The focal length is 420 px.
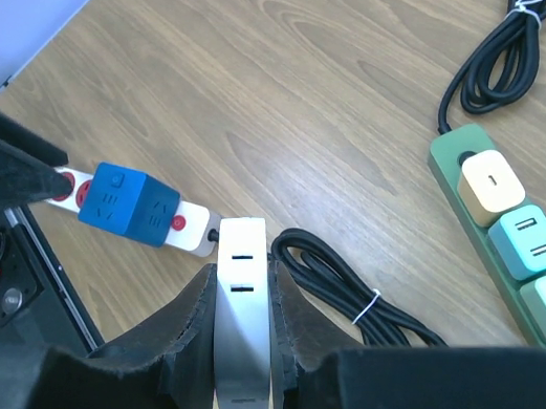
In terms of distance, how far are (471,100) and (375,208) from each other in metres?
0.121

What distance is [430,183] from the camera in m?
0.371

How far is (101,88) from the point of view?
0.544m

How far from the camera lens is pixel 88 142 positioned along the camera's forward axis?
52.1cm

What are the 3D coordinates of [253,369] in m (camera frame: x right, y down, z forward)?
(-0.006, 0.047, 0.116)

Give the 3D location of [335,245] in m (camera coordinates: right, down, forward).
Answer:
(0.057, 0.038, 0.380)

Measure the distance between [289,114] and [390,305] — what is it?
21.9cm

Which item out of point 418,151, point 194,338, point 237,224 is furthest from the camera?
point 418,151

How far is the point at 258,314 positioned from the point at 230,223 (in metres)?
0.037

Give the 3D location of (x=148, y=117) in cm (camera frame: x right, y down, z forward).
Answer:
(-15.1, -10.5, 50.1)

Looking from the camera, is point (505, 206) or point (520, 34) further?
point (520, 34)

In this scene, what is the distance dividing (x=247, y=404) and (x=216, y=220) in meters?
0.296

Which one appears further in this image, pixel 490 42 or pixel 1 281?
pixel 1 281

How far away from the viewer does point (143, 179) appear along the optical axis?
0.357 meters

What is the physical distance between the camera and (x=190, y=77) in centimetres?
50.0

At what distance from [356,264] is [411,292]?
0.051 m

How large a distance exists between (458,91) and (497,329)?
213 millimetres

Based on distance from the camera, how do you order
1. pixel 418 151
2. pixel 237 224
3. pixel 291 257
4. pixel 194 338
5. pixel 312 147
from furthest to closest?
pixel 312 147
pixel 418 151
pixel 291 257
pixel 237 224
pixel 194 338

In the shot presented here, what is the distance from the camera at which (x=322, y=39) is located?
456 mm

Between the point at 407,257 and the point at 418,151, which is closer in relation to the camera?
the point at 407,257

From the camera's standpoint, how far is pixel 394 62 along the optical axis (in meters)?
0.420

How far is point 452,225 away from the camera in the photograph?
0.354 meters

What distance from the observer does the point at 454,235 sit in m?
0.351
